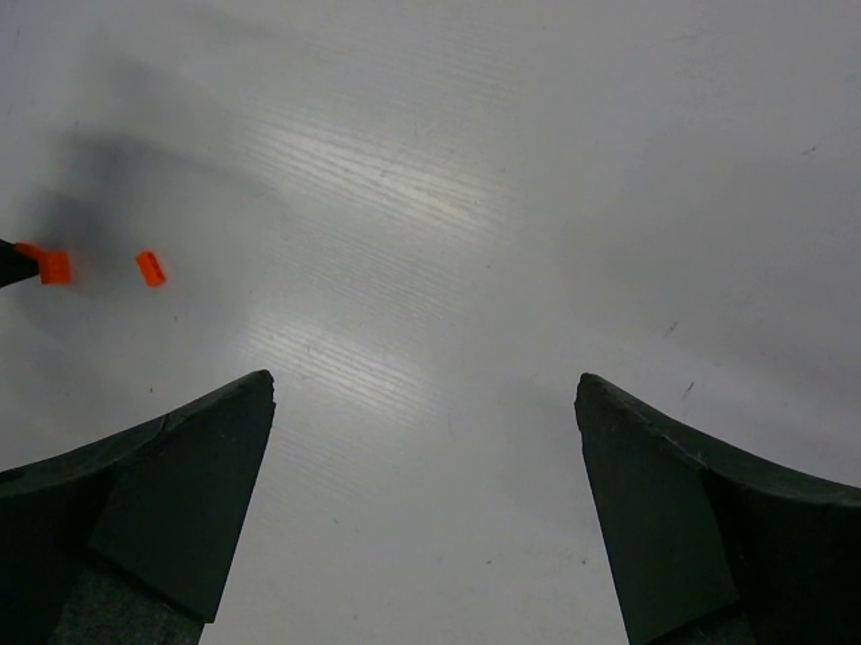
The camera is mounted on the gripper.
**Question:** Exercise: find the lateral displacement from the fingertips to the tiny orange plastic brick near (151, 268). (Unit: millimeters) A rough figure will do. Write numbers in words.
**Answer:** two hundred two millimetres left

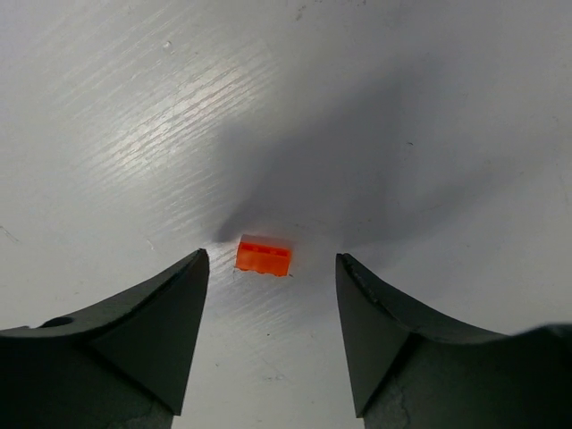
**Question:** Exercise: find the lateral displacement from the fingertips to the small square orange plastic brick near (263, 258). (Unit: millimeters) A rough figure will do. Write numbers in words.
**Answer:** four millimetres left

